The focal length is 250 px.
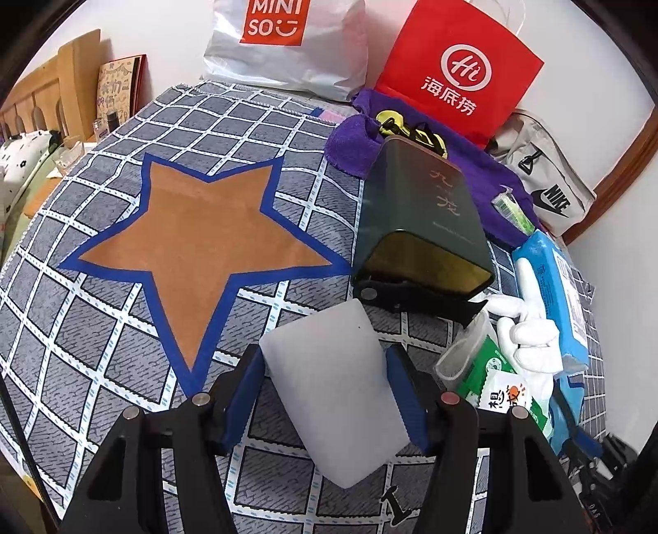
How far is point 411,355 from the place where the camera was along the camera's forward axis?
0.504 feet

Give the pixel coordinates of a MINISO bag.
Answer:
(288, 41)

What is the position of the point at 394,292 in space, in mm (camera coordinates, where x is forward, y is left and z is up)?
(154, -43, -5)

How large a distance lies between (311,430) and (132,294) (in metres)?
0.123

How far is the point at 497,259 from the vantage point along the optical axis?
24.4 cm

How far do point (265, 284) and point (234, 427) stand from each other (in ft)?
0.297

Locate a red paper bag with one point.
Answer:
(457, 66)

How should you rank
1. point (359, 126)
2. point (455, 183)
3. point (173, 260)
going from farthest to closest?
point (359, 126) > point (455, 183) > point (173, 260)

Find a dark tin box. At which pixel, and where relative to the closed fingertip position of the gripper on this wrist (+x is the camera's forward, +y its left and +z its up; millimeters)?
[420, 222], offset (-8, -50, 68)

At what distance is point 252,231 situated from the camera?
15.9 cm

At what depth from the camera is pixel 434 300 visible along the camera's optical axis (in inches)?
6.09

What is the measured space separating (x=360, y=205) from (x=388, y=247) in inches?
3.88

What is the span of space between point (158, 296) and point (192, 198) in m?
0.077

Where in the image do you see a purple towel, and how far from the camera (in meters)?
[494, 181], 0.352 meters

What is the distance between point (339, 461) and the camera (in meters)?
0.096

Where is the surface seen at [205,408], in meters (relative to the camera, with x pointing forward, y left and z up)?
(0.067, 0.038, -0.039)

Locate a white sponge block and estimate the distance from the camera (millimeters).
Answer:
(333, 390), 106 millimeters

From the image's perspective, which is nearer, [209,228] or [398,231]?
[398,231]

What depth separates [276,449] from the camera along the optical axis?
4.15 inches

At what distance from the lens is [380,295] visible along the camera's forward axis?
157 mm

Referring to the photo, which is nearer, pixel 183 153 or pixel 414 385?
pixel 414 385

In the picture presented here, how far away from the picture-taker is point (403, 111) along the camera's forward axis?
0.312 metres

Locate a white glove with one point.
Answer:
(531,329)
